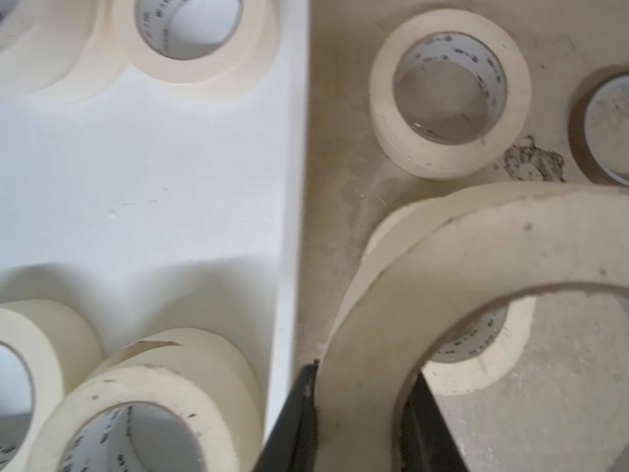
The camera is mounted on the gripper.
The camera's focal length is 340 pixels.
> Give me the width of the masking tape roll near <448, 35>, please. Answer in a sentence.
The masking tape roll near <448, 35> is roughly 114 millimetres across.
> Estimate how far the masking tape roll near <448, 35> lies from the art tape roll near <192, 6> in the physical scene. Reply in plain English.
Straight-line distance, the art tape roll near <192, 6> to the masking tape roll near <448, 35>: 220 millimetres.
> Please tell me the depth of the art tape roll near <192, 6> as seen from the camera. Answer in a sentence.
The camera is separated from the art tape roll near <192, 6> by 297 millimetres.
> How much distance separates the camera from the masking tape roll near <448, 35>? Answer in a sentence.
The range from the camera to the masking tape roll near <448, 35> is 253 millimetres.
